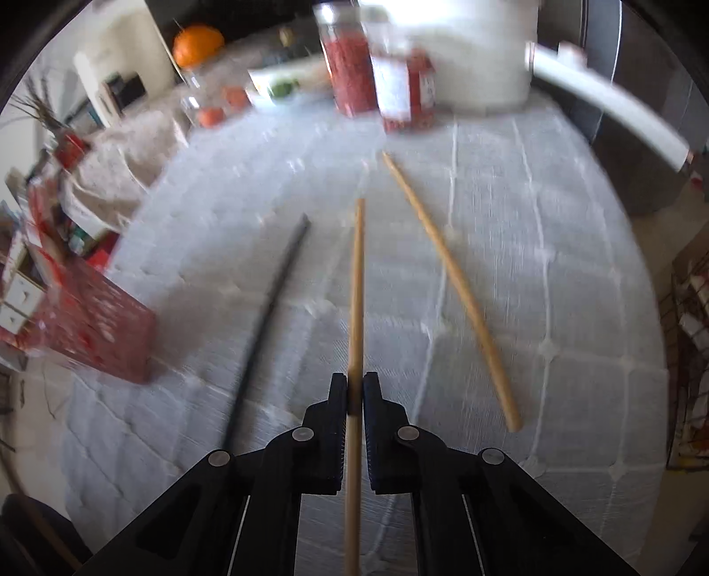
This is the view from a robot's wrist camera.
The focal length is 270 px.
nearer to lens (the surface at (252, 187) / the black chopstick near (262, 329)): the black chopstick near (262, 329)
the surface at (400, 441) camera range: 66 mm
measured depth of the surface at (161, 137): 364 mm
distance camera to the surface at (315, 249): 186 mm
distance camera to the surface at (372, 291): 166 mm
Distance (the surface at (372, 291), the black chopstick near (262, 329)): 74 mm
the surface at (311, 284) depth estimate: 175 mm
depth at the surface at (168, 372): 168 mm
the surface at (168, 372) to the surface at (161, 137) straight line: 518 mm
